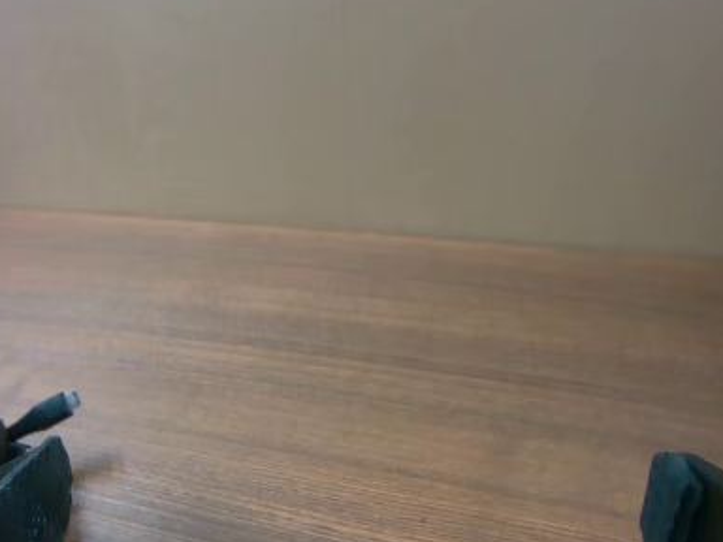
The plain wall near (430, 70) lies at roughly 23 inches from the camera.
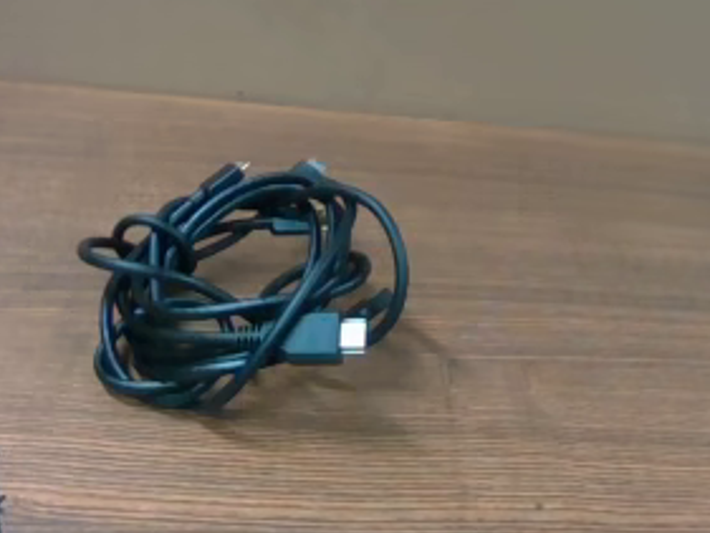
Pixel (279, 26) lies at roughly 23 inches from the camera.
